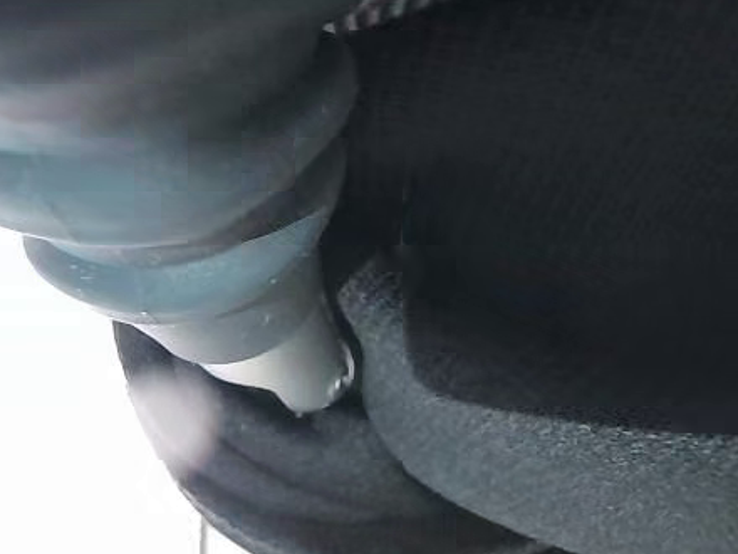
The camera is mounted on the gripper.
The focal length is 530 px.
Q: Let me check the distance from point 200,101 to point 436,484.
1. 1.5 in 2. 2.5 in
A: 2
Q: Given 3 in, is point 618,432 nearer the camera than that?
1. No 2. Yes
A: 2
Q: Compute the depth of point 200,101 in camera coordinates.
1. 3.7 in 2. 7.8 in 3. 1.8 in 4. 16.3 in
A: 3
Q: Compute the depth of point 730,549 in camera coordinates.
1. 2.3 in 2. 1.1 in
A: 1
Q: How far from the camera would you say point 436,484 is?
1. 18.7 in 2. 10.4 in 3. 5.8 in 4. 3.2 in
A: 4
